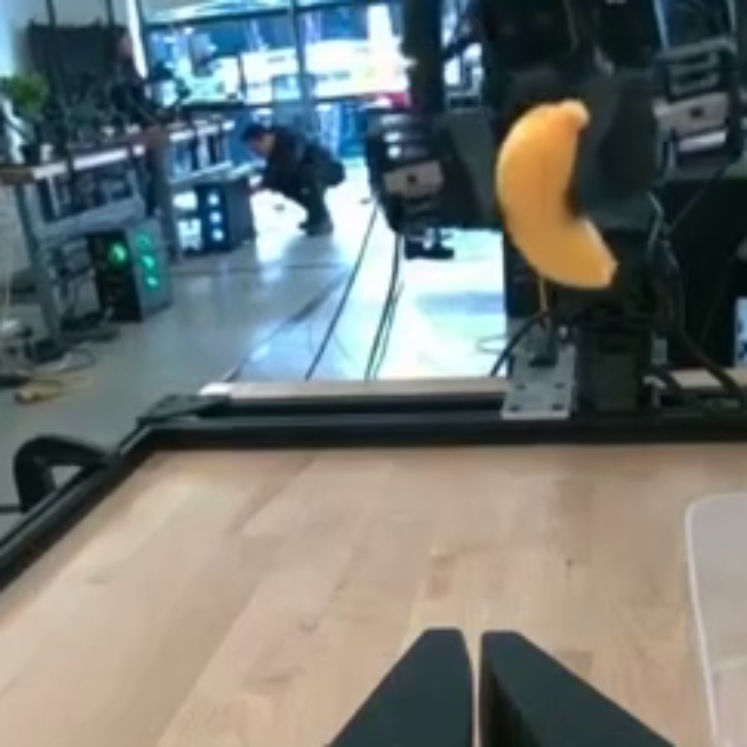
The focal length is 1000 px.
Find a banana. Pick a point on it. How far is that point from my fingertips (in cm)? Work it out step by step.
Where the fingertips would meet: at (480, 684), depth: about 11.0 cm
Banana: at (554, 236), depth: about 43.6 cm
Ahead = object depth - fingertip depth = 43.6 - 11.0 = 32.6 cm
Right of the fingertips: about 6.2 cm
Down from the fingertips: about -13.8 cm
Distance = sqrt(ahead^2 + right^2 + down^2) = sqrt(32.6^2 + 6.2^2 + (-13.8)^2) = 35.9 cm
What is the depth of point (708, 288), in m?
1.016
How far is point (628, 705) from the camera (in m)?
0.441
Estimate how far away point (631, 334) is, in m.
0.709
